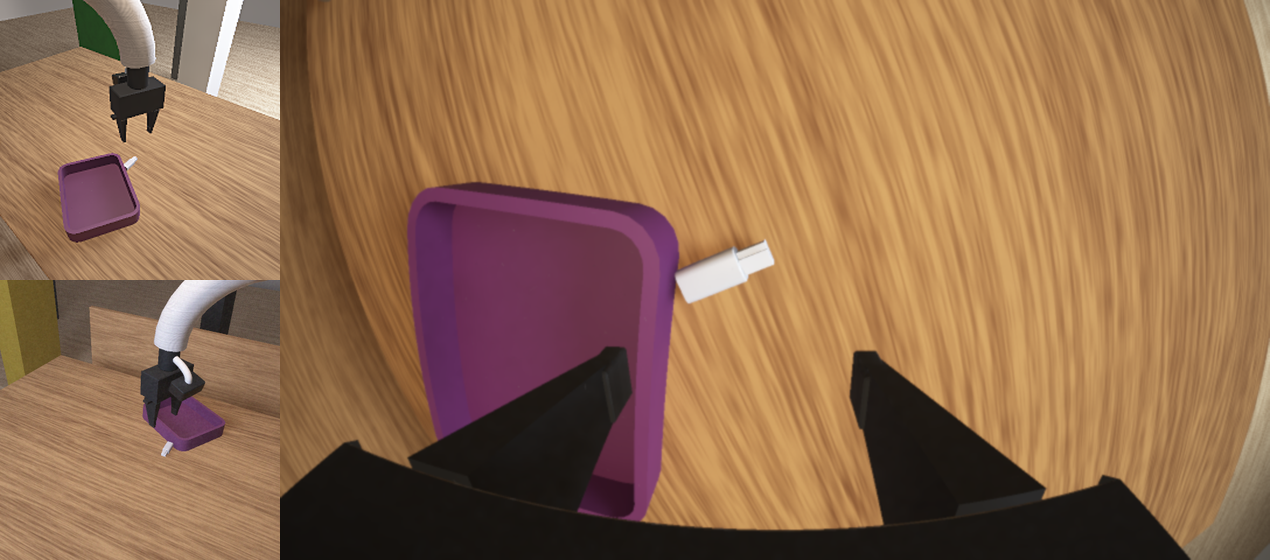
**Judge whether the surface at x=789, y=303 lies more than 0.36m away from the camera.
1. No
2. Yes**
1

**Check whether the distance from the camera to the tray located at x=545, y=312 exceeds 0.14m.
1. No
2. Yes**
2

**Find which of the surface at x=377, y=236 and the surface at x=862, y=44 lies farther from the camera.
1. the surface at x=862, y=44
2. the surface at x=377, y=236**
2

**Camera-to-plug located at x=721, y=270 range?
1. 0.124m
2. 0.202m**
2

